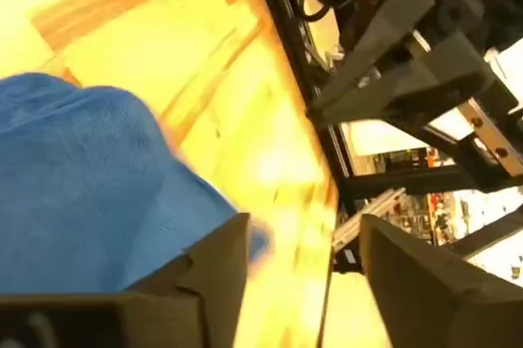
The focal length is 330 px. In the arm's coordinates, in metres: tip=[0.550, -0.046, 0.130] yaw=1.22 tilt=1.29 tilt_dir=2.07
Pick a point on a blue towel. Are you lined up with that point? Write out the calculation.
Blue towel: at (82, 207)
Going straight down, the gripper lands at: (90, 252)
Error right in the image: about -0.010 m
Error up in the image: about 0.019 m
Image right, in the arm's axes = (cos(yaw), sin(yaw)) = (cos(1.22), sin(1.22)) = (0.344, 0.939)
Image up, in the arm's axes = (-sin(yaw), cos(yaw)) = (-0.939, 0.344)
Move = error right * image right + error up * image up = -0.010 * (0.344, 0.939) + 0.019 * (-0.939, 0.344) = (-0.021, -0.003) m
New position = tip + move = (0.550, -0.046) + (-0.021, -0.003) = (0.529, -0.049) m
Distance to move = sqrt((-0.021)^2 + (-0.003)^2) = 0.021 m
Lined up (within 0.02 m)? 0.021 >= 0.02, so no
